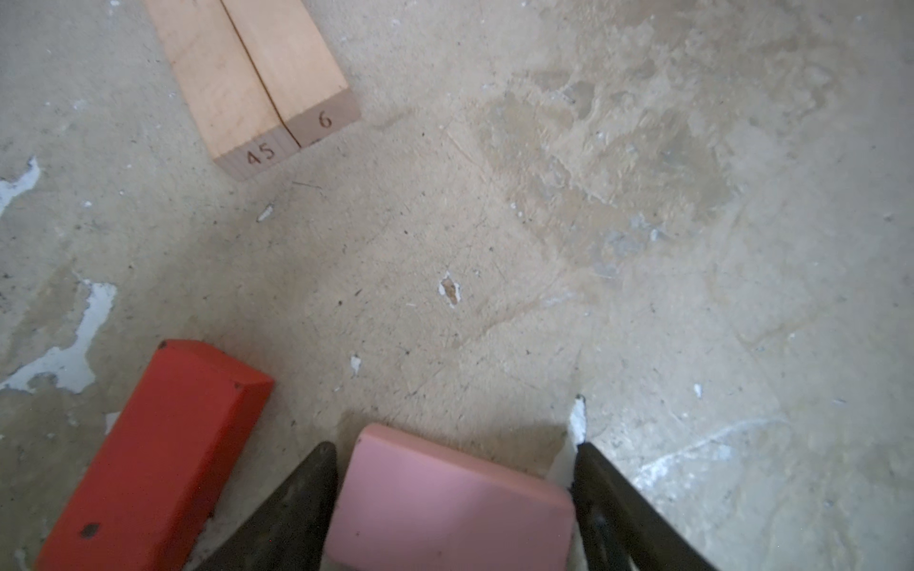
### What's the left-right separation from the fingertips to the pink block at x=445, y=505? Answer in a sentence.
The side-to-side move that centers the gripper on the pink block at x=445, y=505 is 0.002 metres to the left.

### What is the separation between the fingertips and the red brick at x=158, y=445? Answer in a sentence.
The red brick at x=158, y=445 lies roughly 0.081 metres from the fingertips.

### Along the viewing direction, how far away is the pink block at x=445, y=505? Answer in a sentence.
The pink block at x=445, y=505 sits 0.082 metres from the camera.

